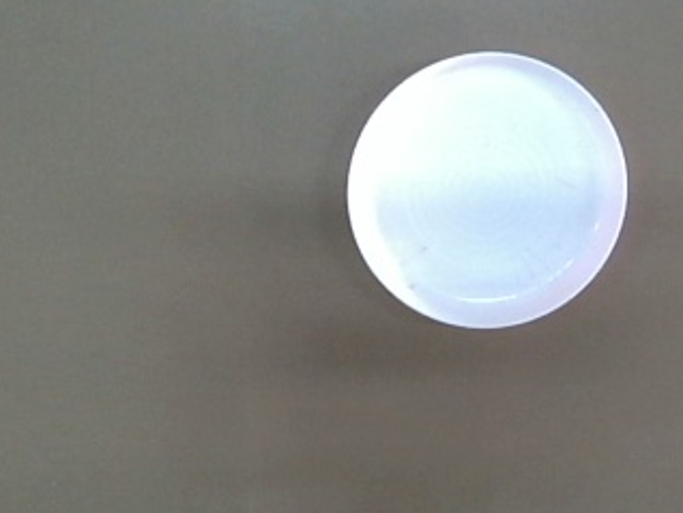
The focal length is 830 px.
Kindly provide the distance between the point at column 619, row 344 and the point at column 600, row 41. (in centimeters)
21.1 centimeters
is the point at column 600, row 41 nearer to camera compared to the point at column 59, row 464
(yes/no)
Yes
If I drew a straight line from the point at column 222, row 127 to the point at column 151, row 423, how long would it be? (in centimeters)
22.4 centimeters
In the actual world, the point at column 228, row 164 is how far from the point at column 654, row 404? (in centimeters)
34.8 centimeters
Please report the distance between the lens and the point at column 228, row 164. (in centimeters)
57.0 centimeters
